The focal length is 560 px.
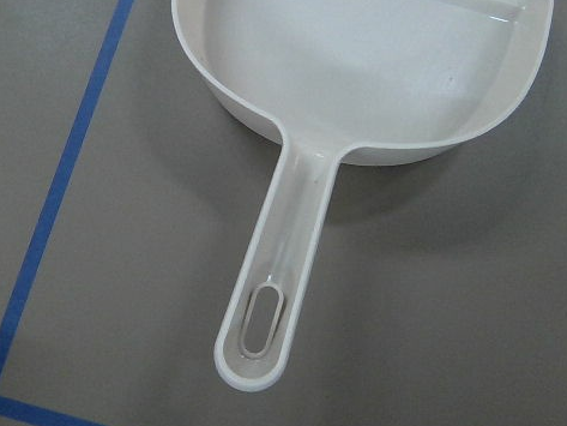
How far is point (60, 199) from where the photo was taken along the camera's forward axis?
0.341 metres

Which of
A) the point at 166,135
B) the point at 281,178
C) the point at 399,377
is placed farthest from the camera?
the point at 166,135

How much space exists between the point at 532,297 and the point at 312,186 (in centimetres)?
15.5

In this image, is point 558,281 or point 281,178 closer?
point 281,178

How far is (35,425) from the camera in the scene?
0.316 m

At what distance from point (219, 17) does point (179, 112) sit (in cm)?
7.2

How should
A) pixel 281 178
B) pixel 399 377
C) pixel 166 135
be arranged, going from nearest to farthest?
pixel 281 178 → pixel 399 377 → pixel 166 135

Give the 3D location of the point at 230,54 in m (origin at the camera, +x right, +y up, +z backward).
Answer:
(-0.035, 0.104, -0.362)

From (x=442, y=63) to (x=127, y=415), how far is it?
0.291 metres

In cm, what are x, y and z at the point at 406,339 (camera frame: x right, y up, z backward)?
(7.2, -7.3, -33.2)

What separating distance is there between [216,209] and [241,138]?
48 mm

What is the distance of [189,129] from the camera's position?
1.155ft

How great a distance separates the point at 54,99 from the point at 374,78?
0.682ft

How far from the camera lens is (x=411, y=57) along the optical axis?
1.198 ft

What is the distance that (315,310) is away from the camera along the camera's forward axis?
0.333 metres

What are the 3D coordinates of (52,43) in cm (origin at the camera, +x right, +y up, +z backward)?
(-15.3, 11.2, -36.0)

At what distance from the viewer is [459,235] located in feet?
1.130

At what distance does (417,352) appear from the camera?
0.330 meters

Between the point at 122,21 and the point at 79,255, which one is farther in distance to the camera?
the point at 122,21

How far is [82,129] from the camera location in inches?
13.78

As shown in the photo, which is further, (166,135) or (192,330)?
(166,135)

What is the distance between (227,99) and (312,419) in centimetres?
18.5

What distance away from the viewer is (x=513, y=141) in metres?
0.357
